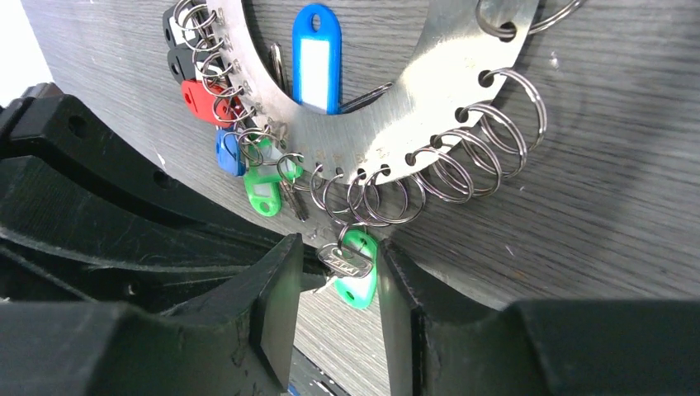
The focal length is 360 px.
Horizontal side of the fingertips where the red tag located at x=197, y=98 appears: left
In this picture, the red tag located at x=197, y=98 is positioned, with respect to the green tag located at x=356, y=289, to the left.
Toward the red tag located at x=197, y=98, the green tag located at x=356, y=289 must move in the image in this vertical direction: up.
